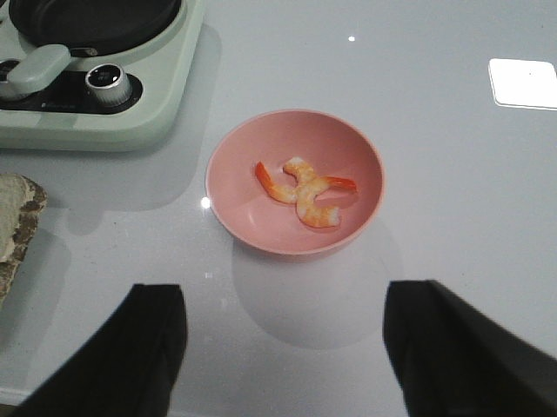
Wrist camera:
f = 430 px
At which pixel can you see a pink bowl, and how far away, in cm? (x=236, y=186), 36 centimeters
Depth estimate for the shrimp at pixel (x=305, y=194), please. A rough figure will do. 36 centimeters.
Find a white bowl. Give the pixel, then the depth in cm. Not visible.
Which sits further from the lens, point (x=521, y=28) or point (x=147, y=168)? Point (x=521, y=28).
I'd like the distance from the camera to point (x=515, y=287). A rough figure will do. 33 centimeters.
